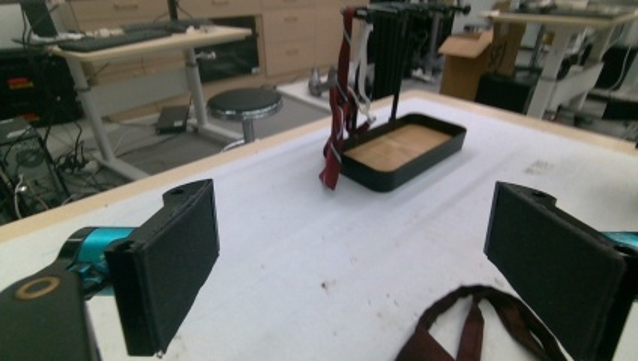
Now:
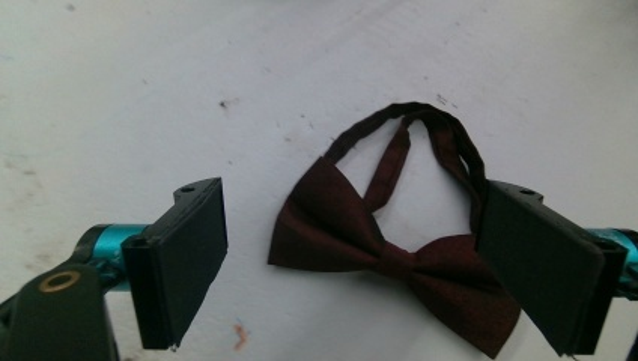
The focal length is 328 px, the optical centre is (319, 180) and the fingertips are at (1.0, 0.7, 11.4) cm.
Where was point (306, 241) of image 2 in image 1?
out of view
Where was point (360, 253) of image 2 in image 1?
out of view
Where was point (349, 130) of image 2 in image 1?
[431, 307]
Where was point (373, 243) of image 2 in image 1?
out of view
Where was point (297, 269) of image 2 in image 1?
out of view
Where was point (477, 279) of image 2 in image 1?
out of view
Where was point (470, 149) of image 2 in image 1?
[537, 325]
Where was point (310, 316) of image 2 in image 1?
out of view
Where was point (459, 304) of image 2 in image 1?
out of view
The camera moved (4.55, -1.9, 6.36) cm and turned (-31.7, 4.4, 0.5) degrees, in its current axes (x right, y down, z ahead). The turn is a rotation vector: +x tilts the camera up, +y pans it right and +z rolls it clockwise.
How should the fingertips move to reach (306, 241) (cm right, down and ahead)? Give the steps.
In image 1: out of view, so can't triangulate
Depth by eye ≈ 16.0 cm
Right of the camera = (x - centre x) × depth / focal length = (306 - 319) × 16.0 / 328 = -0.6 cm
Down from the camera = (y - centre y) × depth / focal length = (241 - 180) × 16.0 / 328 = 3.0 cm
From the fingertips = (right, down, depth) - fingertips = (-0.6, 3.0, 16.0) - (1.0, 0.7, 11.4) = (-1.6, 2.3, 4.6) cm
If I closed now, would that point be between the fingertips? no
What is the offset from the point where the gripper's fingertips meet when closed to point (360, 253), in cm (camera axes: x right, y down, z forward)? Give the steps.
In image 1: out of view, so can't triangulate
Depth by eye ≈ 15.7 cm
Right of the camera = (x - centre x) × depth / focal length = (360 - 319) × 15.7 / 328 = 2.0 cm
Down from the camera = (y - centre y) × depth / focal length = (253 - 180) × 15.7 / 328 = 3.5 cm
From the fingertips = (right, down, depth) - fingertips = (2.0, 3.5, 15.7) - (1.0, 0.7, 11.4) = (1.0, 2.8, 4.3) cm
If I closed now, would that point be between the fingertips? no
